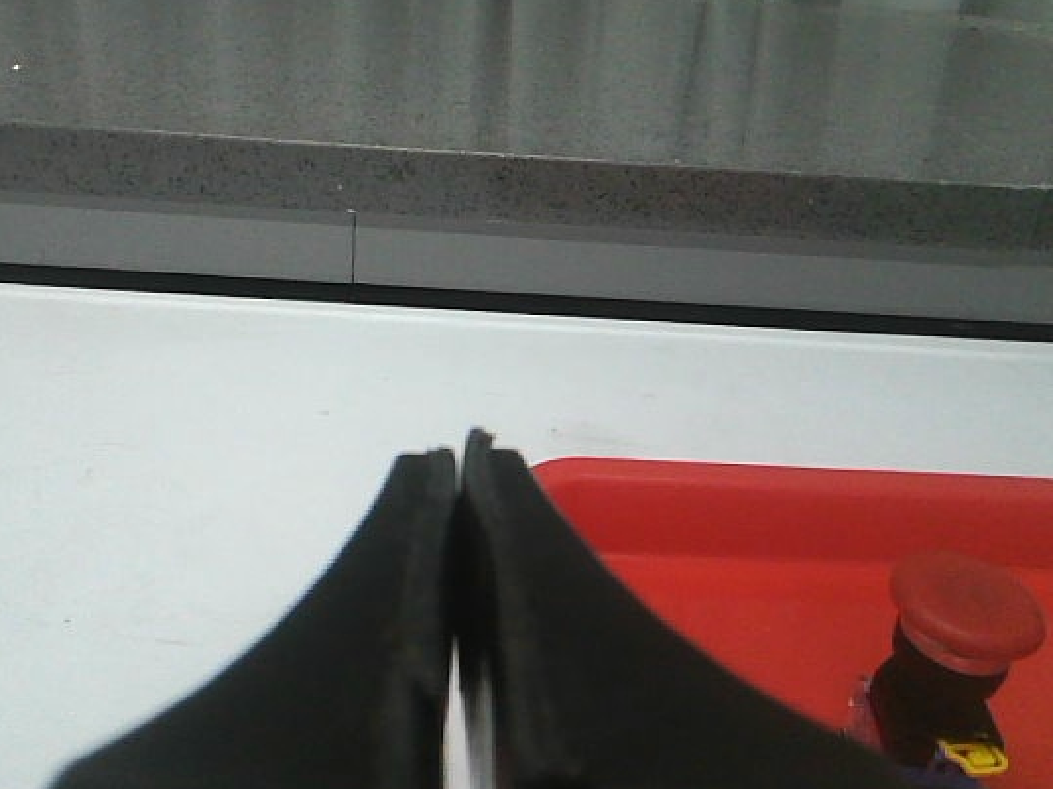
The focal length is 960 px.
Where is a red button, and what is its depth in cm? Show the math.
Pixel: (969, 614)
Edges: (900, 613), (1042, 613)
Size in pixels = 1042 - 900 = 142 px
True size ≈ 3.6 cm
Distance = focal length * true size / size in pixels = 960 * 3.6 / 142 = 24.3 cm
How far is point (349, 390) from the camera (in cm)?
48.2
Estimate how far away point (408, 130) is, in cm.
55.0
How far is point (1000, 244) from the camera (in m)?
0.537
